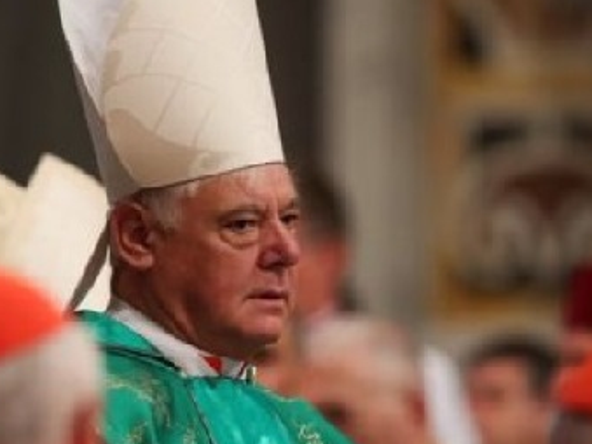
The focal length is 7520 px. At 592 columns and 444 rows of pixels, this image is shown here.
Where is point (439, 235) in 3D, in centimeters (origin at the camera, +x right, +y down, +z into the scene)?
(50, 5, 2633)

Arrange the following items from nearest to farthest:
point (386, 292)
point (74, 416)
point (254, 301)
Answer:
point (74, 416) < point (254, 301) < point (386, 292)

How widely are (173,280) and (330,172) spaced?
15424 millimetres

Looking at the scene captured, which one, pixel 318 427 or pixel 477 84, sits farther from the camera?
pixel 477 84

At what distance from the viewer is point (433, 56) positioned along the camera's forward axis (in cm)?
2645

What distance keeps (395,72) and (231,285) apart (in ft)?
51.2

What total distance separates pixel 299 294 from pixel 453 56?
27.2 feet

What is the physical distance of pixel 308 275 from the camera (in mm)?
18578

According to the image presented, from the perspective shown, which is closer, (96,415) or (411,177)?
(96,415)

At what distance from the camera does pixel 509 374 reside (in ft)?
67.7

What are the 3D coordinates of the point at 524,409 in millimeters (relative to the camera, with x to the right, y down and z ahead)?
(607, 498, 19940)

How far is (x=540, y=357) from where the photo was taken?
22.2 m

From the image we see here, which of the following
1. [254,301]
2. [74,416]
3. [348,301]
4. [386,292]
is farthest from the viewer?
[386,292]

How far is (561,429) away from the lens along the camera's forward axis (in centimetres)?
941

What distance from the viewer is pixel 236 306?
35.6 feet

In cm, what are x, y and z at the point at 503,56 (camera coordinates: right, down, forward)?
(73, -58, 2640)

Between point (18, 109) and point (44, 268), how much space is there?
1514cm

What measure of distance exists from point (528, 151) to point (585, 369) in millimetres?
16980

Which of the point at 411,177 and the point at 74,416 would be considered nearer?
the point at 74,416

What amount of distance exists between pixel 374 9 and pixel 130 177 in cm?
1527

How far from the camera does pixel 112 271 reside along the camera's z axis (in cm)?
1122

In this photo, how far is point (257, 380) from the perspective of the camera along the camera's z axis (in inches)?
500

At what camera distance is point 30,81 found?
87.7 feet
